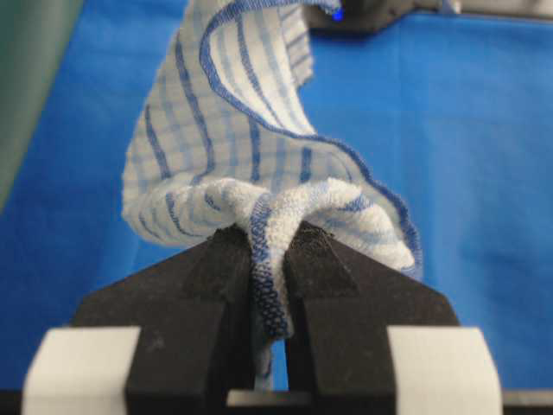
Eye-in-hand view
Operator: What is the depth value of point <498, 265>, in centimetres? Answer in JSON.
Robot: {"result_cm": 10.9}
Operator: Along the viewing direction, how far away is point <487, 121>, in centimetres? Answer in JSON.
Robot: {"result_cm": 67.0}
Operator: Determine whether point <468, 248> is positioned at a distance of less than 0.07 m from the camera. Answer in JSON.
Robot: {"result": false}
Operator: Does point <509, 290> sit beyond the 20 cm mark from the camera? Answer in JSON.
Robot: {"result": false}
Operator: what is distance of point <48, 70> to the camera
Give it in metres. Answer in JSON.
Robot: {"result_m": 0.679}
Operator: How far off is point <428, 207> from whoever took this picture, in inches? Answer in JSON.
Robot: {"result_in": 23.6}
